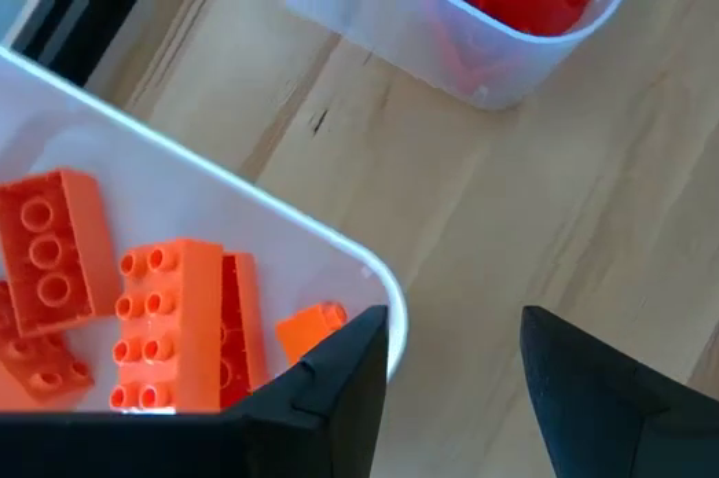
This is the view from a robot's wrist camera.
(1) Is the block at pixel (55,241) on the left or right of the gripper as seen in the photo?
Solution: Easy: left.
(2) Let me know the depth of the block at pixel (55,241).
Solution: Close to 18.3 centimeters.
